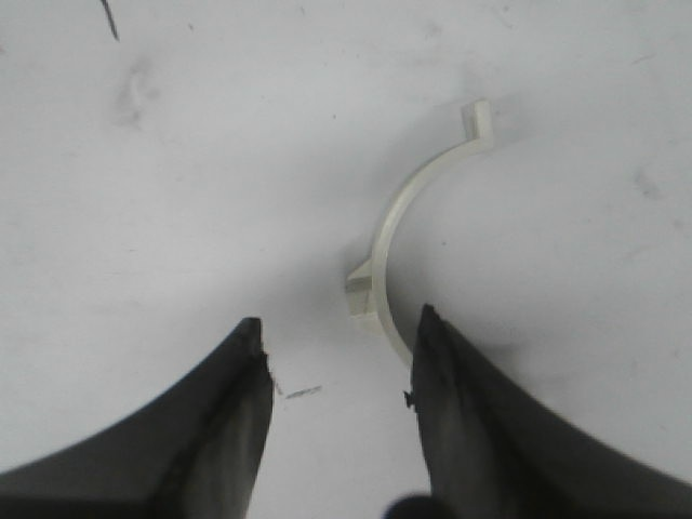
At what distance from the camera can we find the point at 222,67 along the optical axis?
23.1 cm

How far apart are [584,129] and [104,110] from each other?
8.21 inches

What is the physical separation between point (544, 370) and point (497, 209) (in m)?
0.075

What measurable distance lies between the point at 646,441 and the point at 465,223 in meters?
0.128

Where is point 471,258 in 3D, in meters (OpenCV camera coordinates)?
(0.056, 0.010, 0.236)

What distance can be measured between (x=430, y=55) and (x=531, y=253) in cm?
9.7

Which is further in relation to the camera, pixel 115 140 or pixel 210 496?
pixel 115 140

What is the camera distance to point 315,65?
23.0cm

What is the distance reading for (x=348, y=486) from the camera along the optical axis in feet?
0.797

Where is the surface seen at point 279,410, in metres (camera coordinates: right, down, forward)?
(-0.031, 0.079, 0.241)

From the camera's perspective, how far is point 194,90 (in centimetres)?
23.2

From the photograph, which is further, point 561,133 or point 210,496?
point 561,133

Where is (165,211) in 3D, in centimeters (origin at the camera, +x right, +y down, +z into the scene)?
(-8.0, -1.1, 23.6)

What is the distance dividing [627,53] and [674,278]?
10.0 centimetres

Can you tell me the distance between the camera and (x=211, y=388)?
0.087 m

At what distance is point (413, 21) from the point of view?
228 mm

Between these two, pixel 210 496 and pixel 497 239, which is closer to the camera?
pixel 210 496

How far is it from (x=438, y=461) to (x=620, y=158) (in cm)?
18.1

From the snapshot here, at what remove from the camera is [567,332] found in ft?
0.780

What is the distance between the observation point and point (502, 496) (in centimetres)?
7.5

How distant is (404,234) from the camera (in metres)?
0.235
